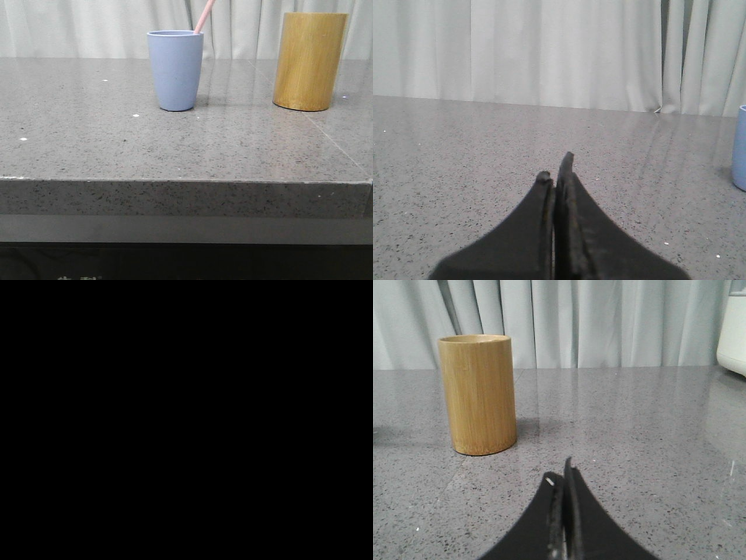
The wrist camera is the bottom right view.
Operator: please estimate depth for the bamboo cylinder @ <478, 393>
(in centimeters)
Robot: 31.9 centimeters
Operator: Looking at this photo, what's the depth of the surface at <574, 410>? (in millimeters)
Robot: 481 millimeters
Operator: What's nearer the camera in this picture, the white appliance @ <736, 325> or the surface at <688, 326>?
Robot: the white appliance @ <736, 325>
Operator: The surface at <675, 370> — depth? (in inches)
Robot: 28.4 inches
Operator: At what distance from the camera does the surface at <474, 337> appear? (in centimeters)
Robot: 36.8 centimeters
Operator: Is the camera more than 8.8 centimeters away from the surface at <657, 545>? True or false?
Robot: true
